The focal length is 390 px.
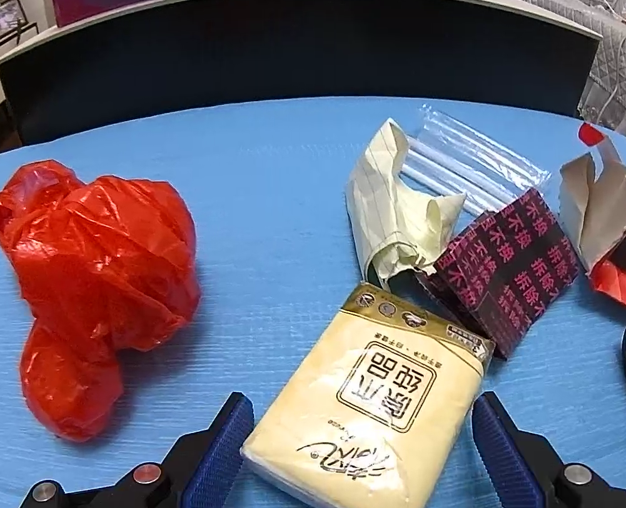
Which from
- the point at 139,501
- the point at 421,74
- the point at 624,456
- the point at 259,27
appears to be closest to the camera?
the point at 139,501

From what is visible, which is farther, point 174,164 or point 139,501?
point 174,164

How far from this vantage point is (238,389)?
13.2 centimetres

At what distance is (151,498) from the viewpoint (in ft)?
0.211

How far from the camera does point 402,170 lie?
22.5 cm

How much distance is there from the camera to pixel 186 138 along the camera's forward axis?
0.863ft

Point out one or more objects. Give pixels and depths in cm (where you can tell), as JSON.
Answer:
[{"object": "blue table", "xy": [263, 186], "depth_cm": 21.5}, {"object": "red plastic bag", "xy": [94, 278], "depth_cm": 9.9}, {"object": "yellow tissue pack", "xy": [369, 422], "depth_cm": 9.5}, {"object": "dark counter", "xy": [301, 47], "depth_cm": 28.2}, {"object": "clear plastic bag", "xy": [476, 167]}]

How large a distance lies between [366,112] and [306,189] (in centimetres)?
11.1

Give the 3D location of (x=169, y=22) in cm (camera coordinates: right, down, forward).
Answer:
(-12.2, -19.0, 25.7)

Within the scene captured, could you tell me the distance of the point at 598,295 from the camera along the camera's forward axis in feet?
0.513

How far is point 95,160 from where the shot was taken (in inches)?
9.96

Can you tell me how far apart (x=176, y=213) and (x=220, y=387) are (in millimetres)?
64

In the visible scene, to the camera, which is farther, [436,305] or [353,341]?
[436,305]

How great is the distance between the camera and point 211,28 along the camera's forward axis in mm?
265

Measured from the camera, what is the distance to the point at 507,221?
151mm

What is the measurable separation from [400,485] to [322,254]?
113mm

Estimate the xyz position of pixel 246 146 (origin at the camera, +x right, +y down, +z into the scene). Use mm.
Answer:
(-46, -72, 248)

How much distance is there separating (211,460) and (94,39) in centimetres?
33.7
